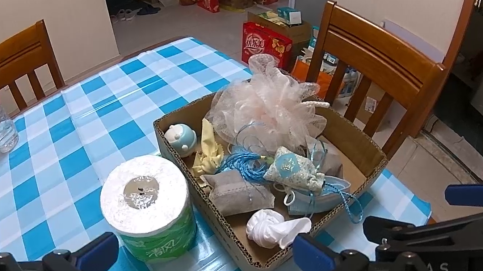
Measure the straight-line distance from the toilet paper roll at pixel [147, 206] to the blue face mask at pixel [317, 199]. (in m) Roughly 0.204 m.
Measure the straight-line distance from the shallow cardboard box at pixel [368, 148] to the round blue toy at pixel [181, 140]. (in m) Roughly 0.282 m.
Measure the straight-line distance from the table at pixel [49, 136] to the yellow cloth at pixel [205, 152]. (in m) Roughly 0.355 m.
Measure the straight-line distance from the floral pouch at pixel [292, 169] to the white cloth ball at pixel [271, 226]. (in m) Roughly 0.076 m.
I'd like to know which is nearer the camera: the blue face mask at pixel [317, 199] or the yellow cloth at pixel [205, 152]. The blue face mask is the nearer one.
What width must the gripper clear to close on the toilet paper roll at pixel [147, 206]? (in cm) Probably around 9.1 cm.
